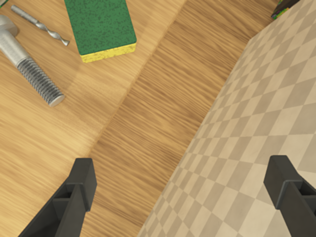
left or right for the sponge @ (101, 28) The sponge @ (101, 28)? left.
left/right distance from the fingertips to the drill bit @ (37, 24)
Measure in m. Looks like 0.15 m to the left.
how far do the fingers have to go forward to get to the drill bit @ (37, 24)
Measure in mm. About 205 mm along the axis.
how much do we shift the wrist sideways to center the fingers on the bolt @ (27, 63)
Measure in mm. My estimate is 150 mm to the left.
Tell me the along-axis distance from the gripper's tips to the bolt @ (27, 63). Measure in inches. That'd be 6 in.
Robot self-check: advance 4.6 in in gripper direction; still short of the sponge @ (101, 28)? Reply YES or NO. YES
